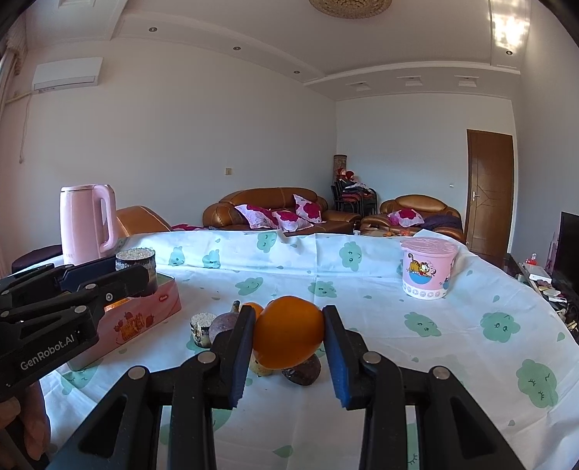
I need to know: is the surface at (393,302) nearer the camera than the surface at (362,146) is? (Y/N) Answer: Y.
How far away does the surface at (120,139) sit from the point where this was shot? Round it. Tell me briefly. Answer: 1.8 metres from the camera.
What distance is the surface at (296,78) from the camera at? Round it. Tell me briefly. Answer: Roughly 3.4 metres.
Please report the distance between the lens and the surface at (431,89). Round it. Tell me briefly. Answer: I'd say 3.0 metres.
